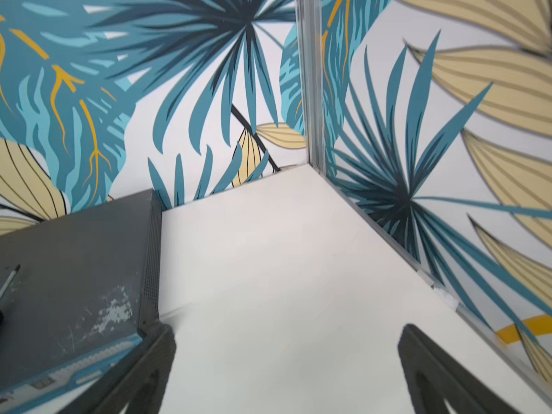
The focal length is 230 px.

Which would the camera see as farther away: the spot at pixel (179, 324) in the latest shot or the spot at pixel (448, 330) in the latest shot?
The spot at pixel (179, 324) in the latest shot, it's more distant.
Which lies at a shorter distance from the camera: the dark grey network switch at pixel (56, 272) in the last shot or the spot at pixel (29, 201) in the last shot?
The dark grey network switch at pixel (56, 272) in the last shot is closer.
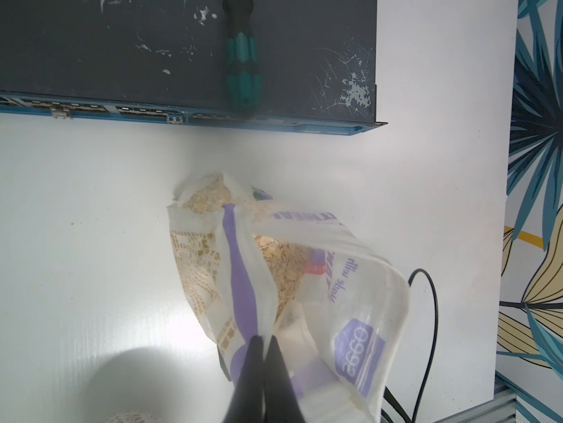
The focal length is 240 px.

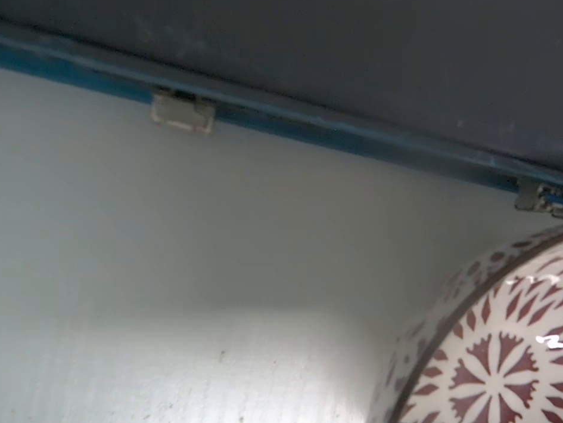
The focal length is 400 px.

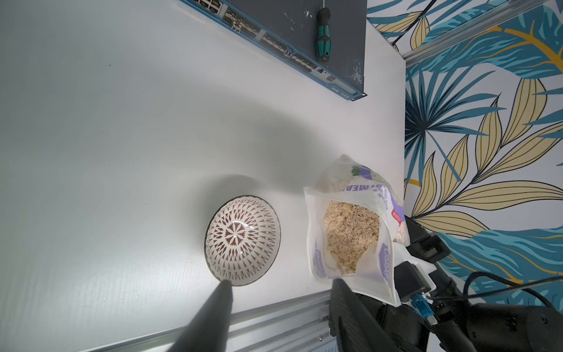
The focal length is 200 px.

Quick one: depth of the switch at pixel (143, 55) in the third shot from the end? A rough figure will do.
The depth is 0.19m.
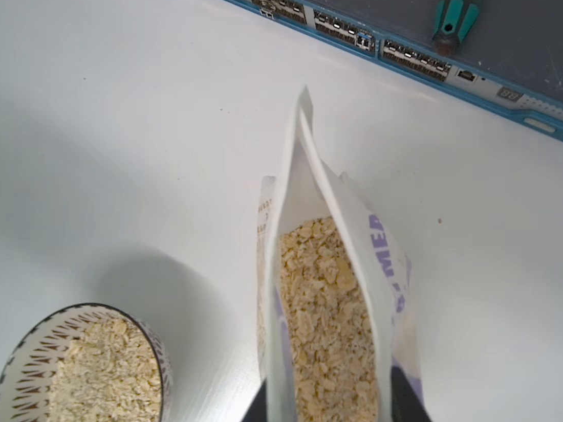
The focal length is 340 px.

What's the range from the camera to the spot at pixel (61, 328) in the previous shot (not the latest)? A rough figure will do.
That's 0.21m.
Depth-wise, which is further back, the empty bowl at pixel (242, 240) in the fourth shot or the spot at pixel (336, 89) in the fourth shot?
That's the spot at pixel (336, 89) in the fourth shot.
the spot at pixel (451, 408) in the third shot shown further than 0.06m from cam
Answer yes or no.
yes
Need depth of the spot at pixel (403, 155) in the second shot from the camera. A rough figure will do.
The spot at pixel (403, 155) in the second shot sits about 0.36m away.
